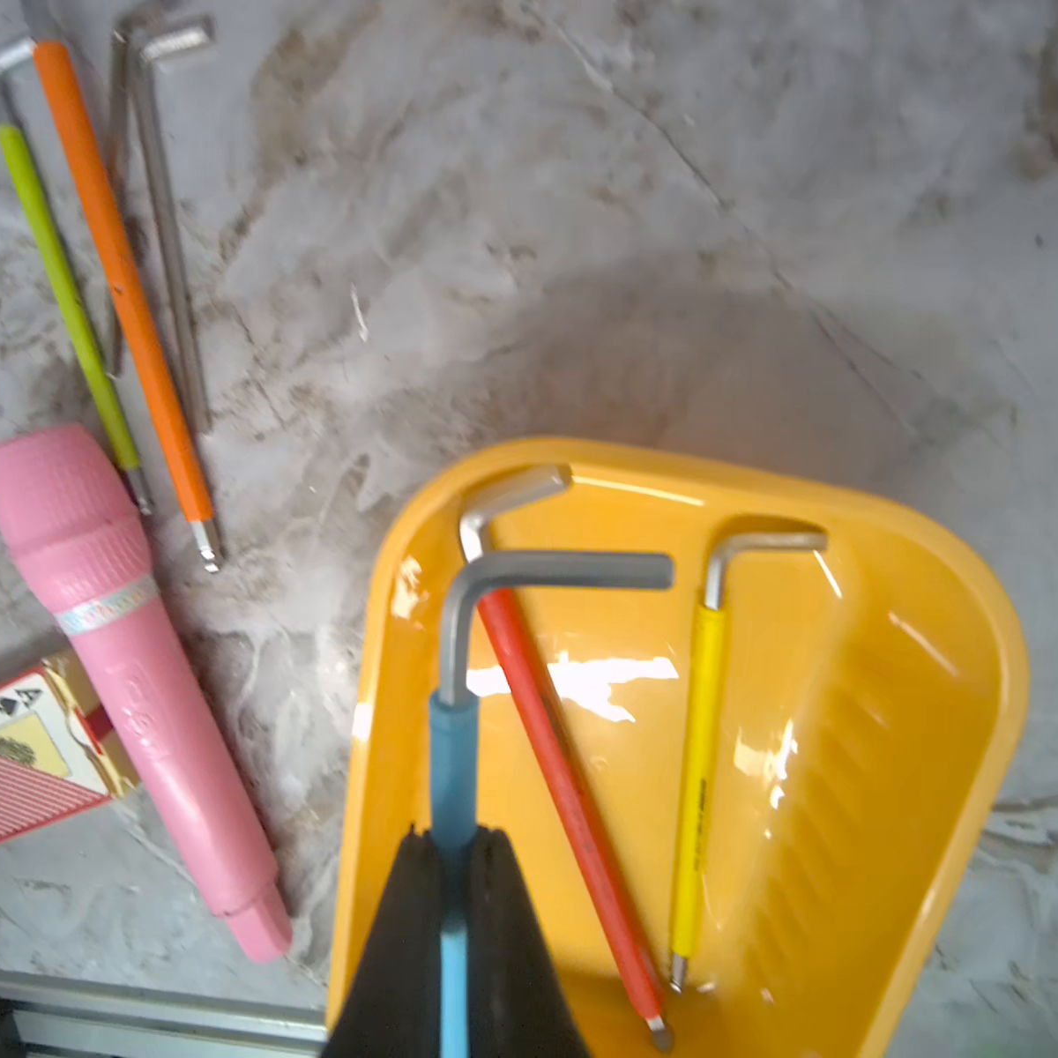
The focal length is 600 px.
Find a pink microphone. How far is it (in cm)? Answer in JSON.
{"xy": [67, 516], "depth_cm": 21.2}
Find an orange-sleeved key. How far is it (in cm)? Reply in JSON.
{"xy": [55, 68], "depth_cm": 20.0}
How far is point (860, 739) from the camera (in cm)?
19.3
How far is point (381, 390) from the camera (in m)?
0.221
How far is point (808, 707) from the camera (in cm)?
21.3
